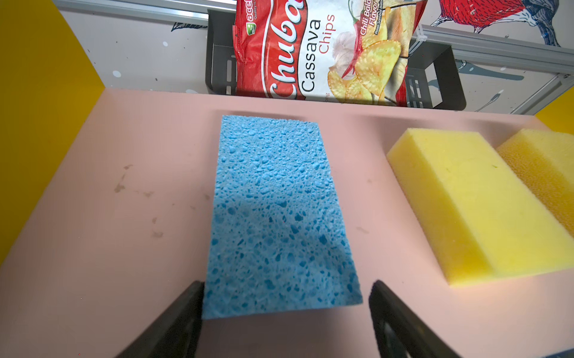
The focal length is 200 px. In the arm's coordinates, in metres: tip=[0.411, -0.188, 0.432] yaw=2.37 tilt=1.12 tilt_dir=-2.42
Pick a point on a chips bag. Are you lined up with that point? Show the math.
Chips bag: at (317, 50)
Going straight down, the gripper lands at: (284, 291)
Gap right in the picture ≈ 0.049 m
Gap up in the picture ≈ 0.279 m
Picture right, in the arm's axes = (cos(yaw), sin(yaw)) = (cos(2.37), sin(2.37)) = (-0.717, 0.697)
Picture up, in the arm's axes = (-sin(yaw), cos(yaw)) = (-0.697, -0.717)
Move = gap right × picture right + gap up × picture up = 0.049 × (-0.717, 0.697) + 0.279 × (-0.697, -0.717) = (-0.230, -0.166) m
New position = tip + move = (0.411, -0.188) + (-0.230, -0.166) = (0.181, -0.354) m
Length of the move = √((-0.230)² + (-0.166)²) = 0.284 m
Lined up (within 0.02 m)? 0.284 ≥ 0.02, so no
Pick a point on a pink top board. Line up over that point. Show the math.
Pink top board: at (108, 252)
Going straight down, the gripper lands at: (284, 291)
Gap right in the picture ≈ -0.088 m
Gap up in the picture ≈ 0.016 m
Picture right, in the arm's axes = (cos(yaw), sin(yaw)) = (cos(2.37), sin(2.37)) = (-0.717, 0.697)
Picture up, in the arm's axes = (-sin(yaw), cos(yaw)) = (-0.697, -0.717)
Move = gap right × picture right + gap up × picture up = -0.088 × (-0.717, 0.697) + 0.016 × (-0.697, -0.717) = (0.052, -0.073) m
New position = tip + move = (0.411, -0.188) + (0.052, -0.073) = (0.463, -0.261) m
Length of the move = √(0.052² + (-0.073)²) = 0.090 m
Lined up to begin with (within 0.02 m)? 0.090 ≥ 0.02, so no
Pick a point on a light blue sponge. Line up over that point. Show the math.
Light blue sponge: at (279, 173)
Going straight down, the gripper lands at: (284, 291)
Gap right in the picture ≈ -0.004 m
Gap up in the picture ≈ 0.057 m
Picture right, in the arm's axes = (cos(yaw), sin(yaw)) = (cos(2.37), sin(2.37)) = (-0.717, 0.697)
Picture up, in the arm's axes = (-sin(yaw), cos(yaw)) = (-0.697, -0.717)
Move = gap right × picture right + gap up × picture up = -0.004 × (-0.717, 0.697) + 0.057 × (-0.697, -0.717) = (-0.037, -0.044) m
New position = tip + move = (0.411, -0.188) + (-0.037, -0.044) = (0.374, -0.232) m
Length of the move = √((-0.037)² + (-0.044)²) = 0.057 m
Lined up to begin with (within 0.02 m)? 0.057 ≥ 0.02, so no
